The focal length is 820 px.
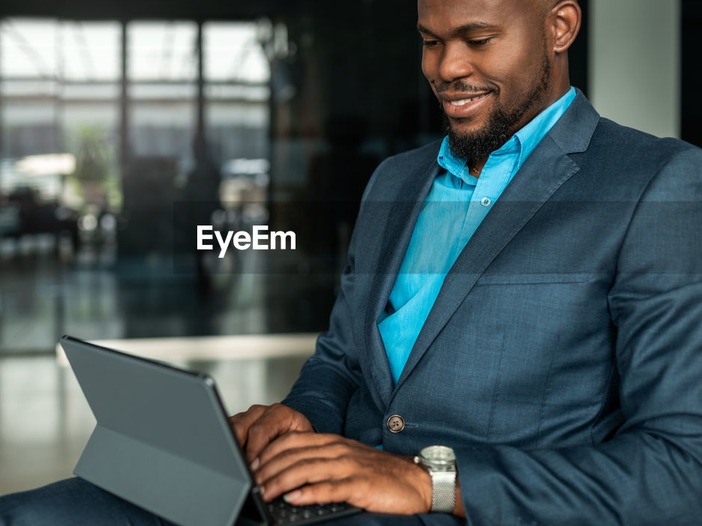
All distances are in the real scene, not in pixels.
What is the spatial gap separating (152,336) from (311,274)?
3.67 feet

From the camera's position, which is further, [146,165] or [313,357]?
[146,165]

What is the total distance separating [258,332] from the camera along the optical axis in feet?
17.9

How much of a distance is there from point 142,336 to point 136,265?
48cm

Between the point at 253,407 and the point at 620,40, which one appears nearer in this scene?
the point at 253,407

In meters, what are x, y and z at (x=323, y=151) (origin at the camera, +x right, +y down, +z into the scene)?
(-0.18, -0.74, 5.42)

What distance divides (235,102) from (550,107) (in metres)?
4.33

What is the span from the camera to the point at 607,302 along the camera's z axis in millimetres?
1086

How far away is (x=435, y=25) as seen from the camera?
3.91 feet

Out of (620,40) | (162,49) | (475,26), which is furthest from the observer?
(162,49)

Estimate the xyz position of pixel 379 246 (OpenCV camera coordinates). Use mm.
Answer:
(46, -27, 1366)

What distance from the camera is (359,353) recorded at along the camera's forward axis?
130 centimetres

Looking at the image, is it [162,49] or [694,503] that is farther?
[162,49]

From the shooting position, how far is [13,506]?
41.9 inches

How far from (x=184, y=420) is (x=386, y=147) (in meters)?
4.66

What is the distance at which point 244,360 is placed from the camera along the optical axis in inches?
201

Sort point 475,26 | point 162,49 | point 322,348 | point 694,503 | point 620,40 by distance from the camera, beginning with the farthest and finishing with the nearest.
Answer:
1. point 162,49
2. point 620,40
3. point 322,348
4. point 475,26
5. point 694,503

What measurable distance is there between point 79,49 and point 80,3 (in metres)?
0.29

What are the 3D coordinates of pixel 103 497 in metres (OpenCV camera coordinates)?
(-0.33, 0.32, 1.11)

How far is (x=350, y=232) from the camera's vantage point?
5.54m

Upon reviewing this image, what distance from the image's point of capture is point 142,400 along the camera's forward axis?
36.3 inches

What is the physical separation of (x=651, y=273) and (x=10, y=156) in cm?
487

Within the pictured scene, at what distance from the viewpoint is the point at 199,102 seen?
17.5ft
